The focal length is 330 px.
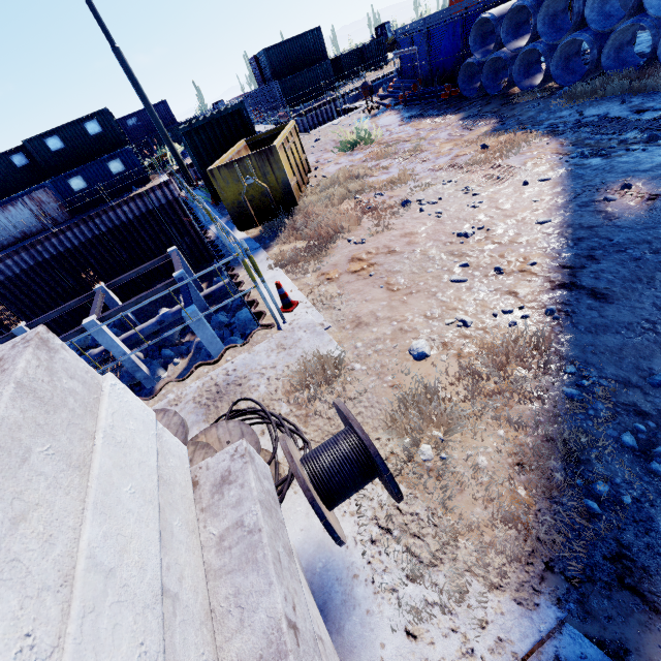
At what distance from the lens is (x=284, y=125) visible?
34.3 feet

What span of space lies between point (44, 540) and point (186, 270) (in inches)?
947

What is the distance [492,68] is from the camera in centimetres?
1147

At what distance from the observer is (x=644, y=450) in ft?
7.60

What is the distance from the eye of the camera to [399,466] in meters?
2.71

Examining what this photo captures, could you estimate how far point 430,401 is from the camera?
3.11m

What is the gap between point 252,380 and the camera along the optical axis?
4285mm

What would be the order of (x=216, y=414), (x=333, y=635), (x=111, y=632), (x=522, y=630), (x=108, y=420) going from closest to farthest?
(x=111, y=632)
(x=108, y=420)
(x=522, y=630)
(x=333, y=635)
(x=216, y=414)

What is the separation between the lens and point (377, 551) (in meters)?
2.42

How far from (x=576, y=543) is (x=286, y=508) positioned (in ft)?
6.86

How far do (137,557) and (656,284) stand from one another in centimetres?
477

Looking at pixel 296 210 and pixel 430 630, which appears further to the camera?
pixel 296 210

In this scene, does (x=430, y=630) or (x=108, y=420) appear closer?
(x=108, y=420)

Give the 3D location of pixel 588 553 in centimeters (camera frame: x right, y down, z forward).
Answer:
(159, 137, 204)

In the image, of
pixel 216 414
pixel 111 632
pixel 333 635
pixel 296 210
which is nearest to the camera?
pixel 111 632

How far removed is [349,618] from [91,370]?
2.23m

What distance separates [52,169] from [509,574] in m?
33.8

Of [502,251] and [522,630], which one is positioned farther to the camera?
[502,251]

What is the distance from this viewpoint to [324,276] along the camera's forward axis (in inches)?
227

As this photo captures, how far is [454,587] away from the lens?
6.89 feet

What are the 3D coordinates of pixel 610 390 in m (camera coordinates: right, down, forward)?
(2.31, 0.50, 2.72)

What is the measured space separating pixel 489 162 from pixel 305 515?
25.4 feet

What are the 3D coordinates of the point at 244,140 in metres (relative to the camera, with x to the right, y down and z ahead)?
(-2.81, -6.17, 10.76)
